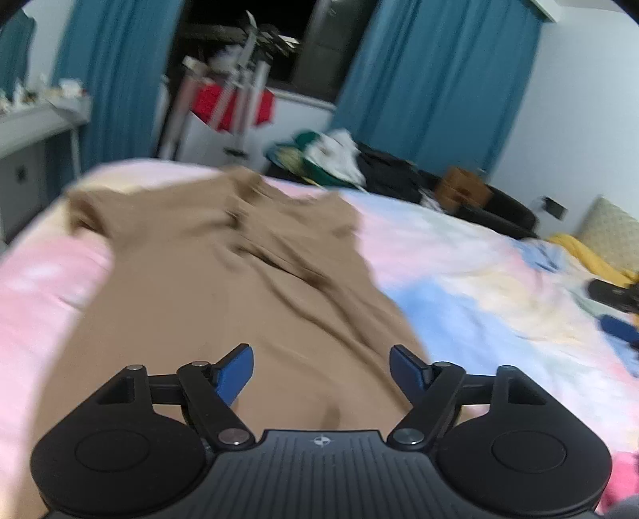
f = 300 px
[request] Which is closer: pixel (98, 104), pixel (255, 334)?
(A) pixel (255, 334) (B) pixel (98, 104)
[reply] A
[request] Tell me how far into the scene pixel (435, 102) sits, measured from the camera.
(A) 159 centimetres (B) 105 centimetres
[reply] A
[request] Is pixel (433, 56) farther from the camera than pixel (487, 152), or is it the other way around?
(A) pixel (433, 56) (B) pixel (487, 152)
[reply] B
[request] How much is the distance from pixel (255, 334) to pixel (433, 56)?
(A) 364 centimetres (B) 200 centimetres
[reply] B
